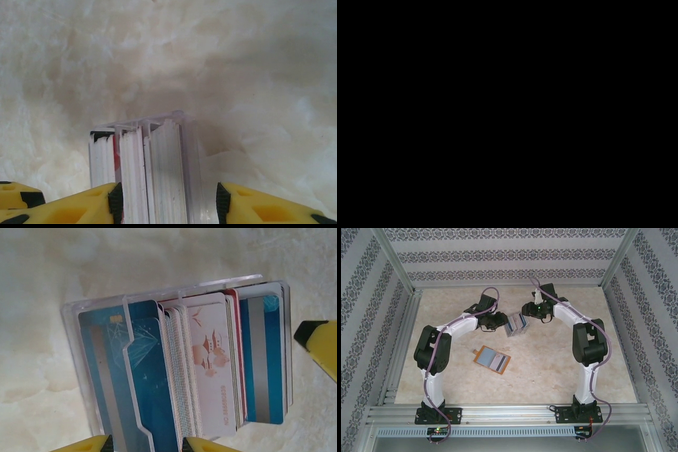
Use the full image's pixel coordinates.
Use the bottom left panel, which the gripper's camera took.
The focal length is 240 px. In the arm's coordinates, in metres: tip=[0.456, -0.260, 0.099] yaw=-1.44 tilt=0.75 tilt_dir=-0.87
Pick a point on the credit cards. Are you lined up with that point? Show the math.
Credit cards: pixel (211, 365)
Where the gripper would land if lowered straight down: (74, 405)
Error right in the image ≈ 0.059 m
Error up in the image ≈ 0.028 m
Image right, in the arm's axes = (cos(yaw), sin(yaw)) = (cos(-1.44), sin(-1.44)) = (0.130, -0.991)
Image up, in the arm's axes = (-sin(yaw), cos(yaw)) = (0.991, 0.130)
Move = error right × image right + error up × image up = 0.059 × (0.130, -0.991) + 0.028 × (0.991, 0.130) = (0.035, -0.055) m
New position = tip + move = (0.456, -0.260) + (0.035, -0.055) = (0.491, -0.315) m
Length of the move = √(0.035² + (-0.055)²) = 0.065 m
Lined up (within 0.02 m)? 0.065 ≥ 0.02, so no
